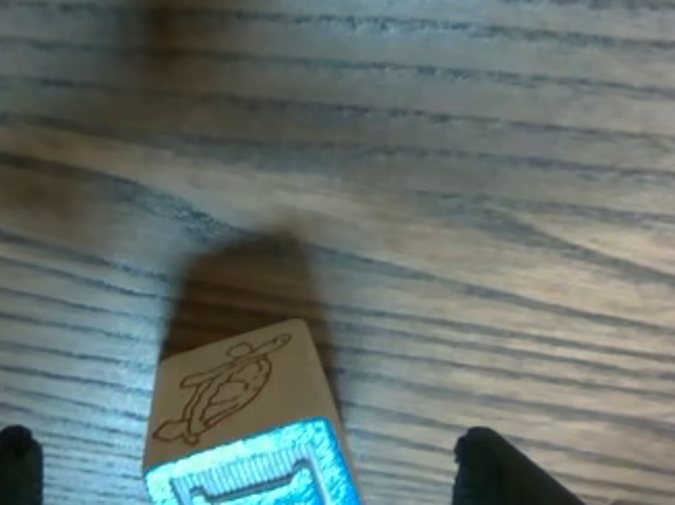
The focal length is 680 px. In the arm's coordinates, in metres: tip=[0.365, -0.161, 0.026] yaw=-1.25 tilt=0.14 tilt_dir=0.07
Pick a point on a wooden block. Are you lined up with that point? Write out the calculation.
Wooden block: pixel (247, 460)
Going straight down, the gripper lands at: (231, 444)
Error right in the picture ≈ 0.003 m
Error up in the picture ≈ -0.002 m
Picture right, in the arm's axes = (cos(yaw), sin(yaw)) = (cos(-1.25), sin(-1.25)) = (0.315, -0.949)
Picture up, in the arm's axes = (-sin(yaw), cos(yaw)) = (0.949, 0.315)
Move = error right × picture right + error up × picture up = 0.003 × (0.315, -0.949) + (-0.002) × (0.949, 0.315) = (-0.001, -0.003) m
Target = tip + move = (0.365, -0.161) + (-0.001, -0.003) = (0.364, -0.164) m
Distance to move = √((-0.001)² + (-0.003)²) = 0.003 m
Lined up (within 0.02 m)? 0.003 < 0.02, so yes
